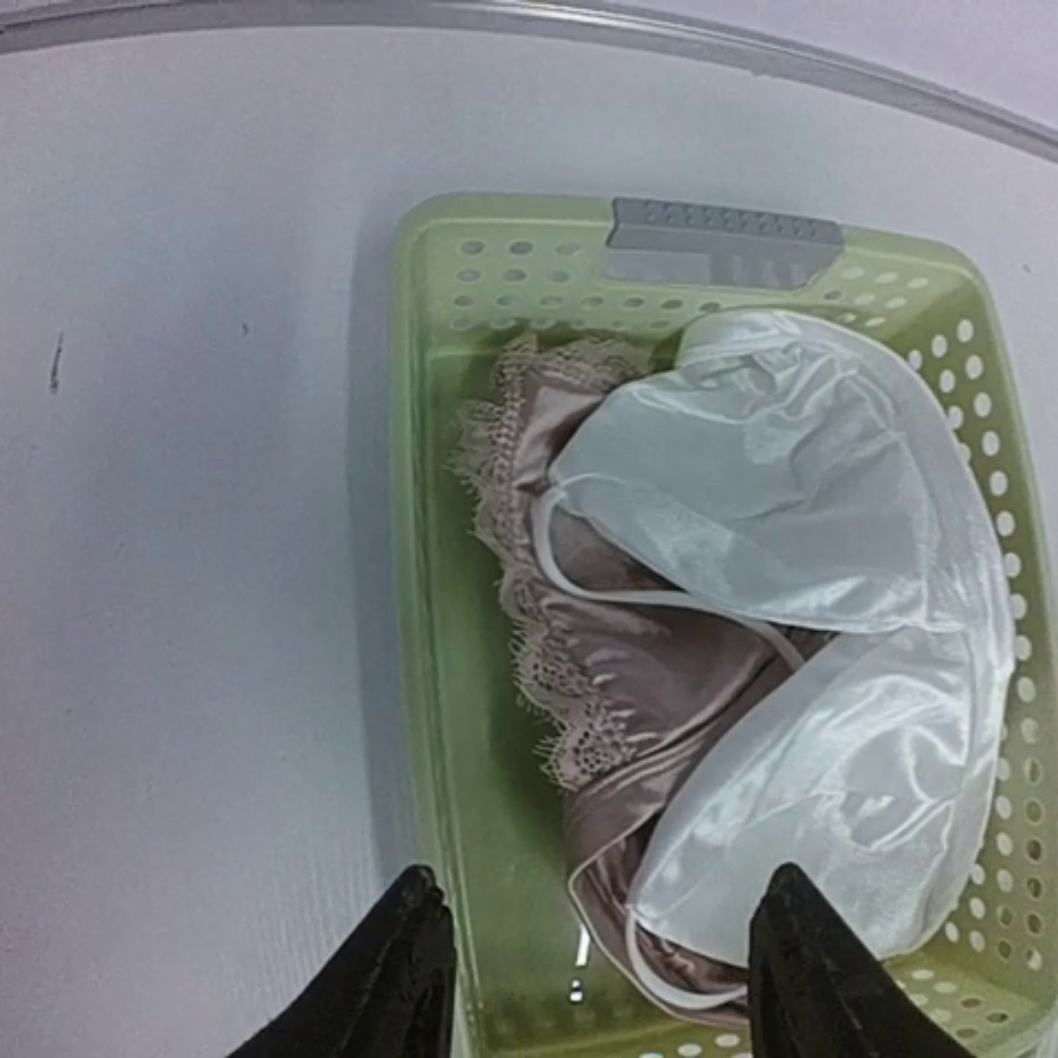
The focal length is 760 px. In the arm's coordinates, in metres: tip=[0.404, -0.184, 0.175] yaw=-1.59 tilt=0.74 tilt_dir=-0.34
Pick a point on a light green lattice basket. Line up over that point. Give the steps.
Light green lattice basket: pixel (494, 265)
Where the gripper would land: (478, 784)
Gap right in the picture ≈ -0.009 m (measured in the arm's xy plane; from this camera angle, the point appears right of the landing spot)
Gap up in the picture ≈ 0.156 m
Picture right, in the arm's axes = (cos(yaw), sin(yaw)) = (cos(-1.59), sin(-1.59)) = (-0.019, -1.000)
Picture up, in the arm's axes = (-sin(yaw), cos(yaw)) = (1.000, -0.019)
Move = gap right × picture right + gap up × picture up = -0.009 × (-0.019, -1.000) + 0.156 × (1.000, -0.019) = (0.156, 0.006) m
Target = tip + move = (0.404, -0.184) + (0.156, 0.006) = (0.560, -0.178) m
Distance to move = √(0.156² + 0.006²) = 0.156 m
Already lined up (within 0.02 m)? 0.156 ≥ 0.02, so no
